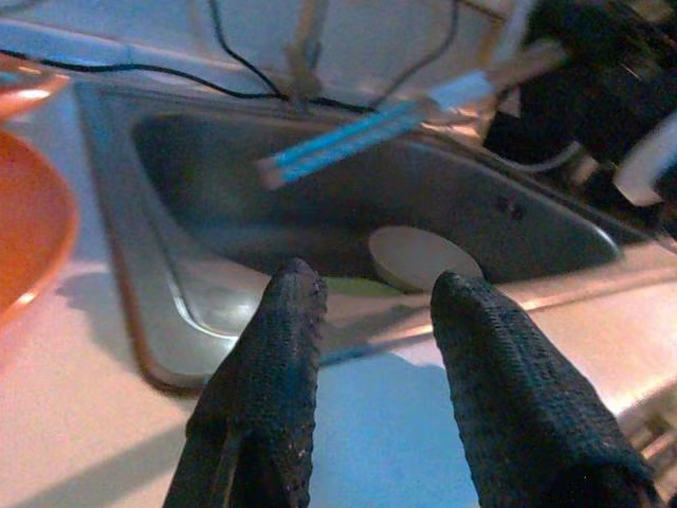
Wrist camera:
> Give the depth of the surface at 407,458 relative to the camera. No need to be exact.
approx. 0.15 m
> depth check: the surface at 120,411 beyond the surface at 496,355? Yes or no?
yes
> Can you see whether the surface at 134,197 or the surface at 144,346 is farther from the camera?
the surface at 134,197
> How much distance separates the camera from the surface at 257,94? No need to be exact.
approx. 0.53 m
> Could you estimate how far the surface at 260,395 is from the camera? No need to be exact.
approx. 0.06 m
